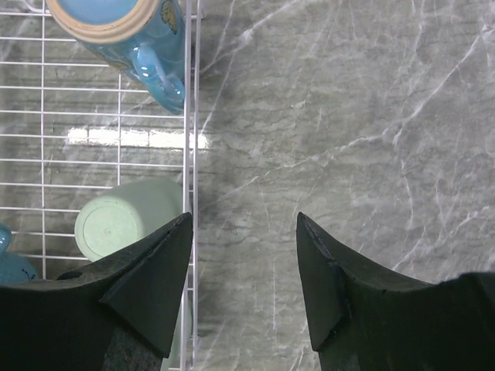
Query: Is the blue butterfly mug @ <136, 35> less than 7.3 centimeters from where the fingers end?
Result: nope
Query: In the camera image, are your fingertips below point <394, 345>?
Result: nope
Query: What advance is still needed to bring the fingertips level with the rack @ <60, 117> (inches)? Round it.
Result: about 8 inches
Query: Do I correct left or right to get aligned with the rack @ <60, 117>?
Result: left
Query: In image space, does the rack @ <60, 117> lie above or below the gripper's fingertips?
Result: above
